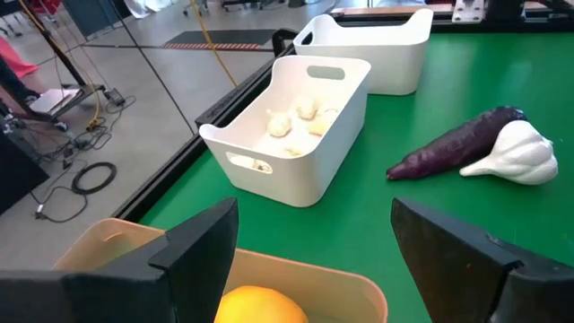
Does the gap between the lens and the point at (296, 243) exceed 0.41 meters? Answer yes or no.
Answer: No
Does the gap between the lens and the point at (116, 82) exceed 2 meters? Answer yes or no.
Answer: Yes
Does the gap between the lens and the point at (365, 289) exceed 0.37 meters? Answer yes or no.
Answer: No
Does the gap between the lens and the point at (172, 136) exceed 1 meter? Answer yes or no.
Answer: Yes
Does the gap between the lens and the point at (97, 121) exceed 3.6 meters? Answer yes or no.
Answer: No
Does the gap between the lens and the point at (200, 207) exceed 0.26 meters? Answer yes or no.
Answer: Yes
